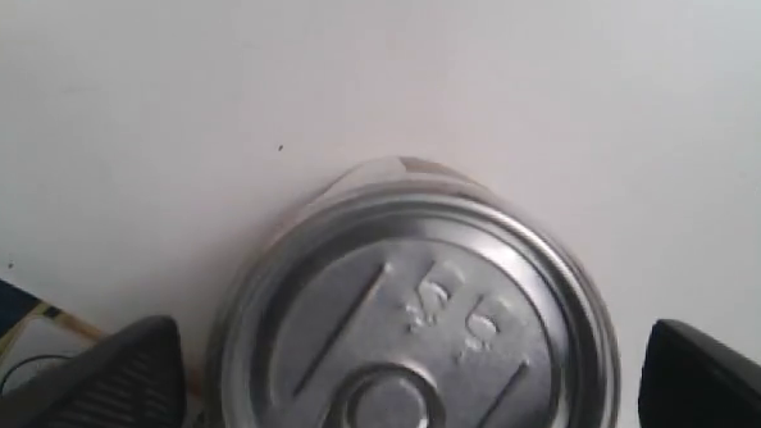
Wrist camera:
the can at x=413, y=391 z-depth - 4 inches
